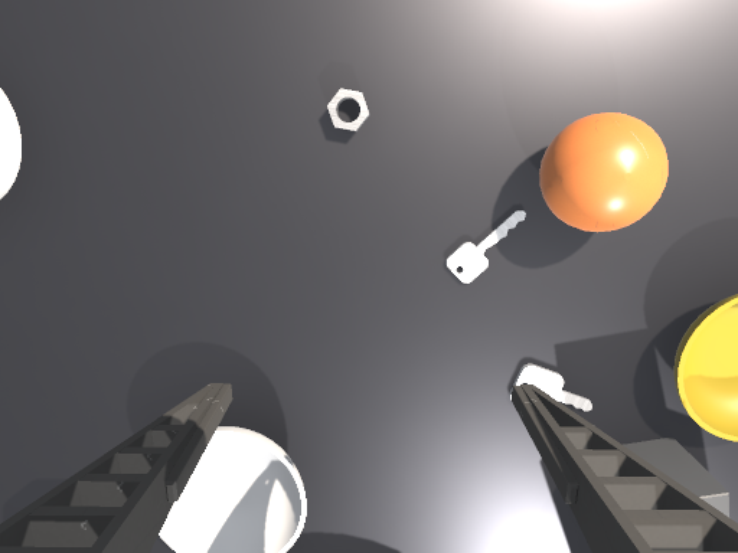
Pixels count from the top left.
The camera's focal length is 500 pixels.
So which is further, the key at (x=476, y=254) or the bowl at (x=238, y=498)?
the bowl
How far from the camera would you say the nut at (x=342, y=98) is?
approx. 25.8 centimeters
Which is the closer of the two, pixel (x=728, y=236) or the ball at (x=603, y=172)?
the ball at (x=603, y=172)
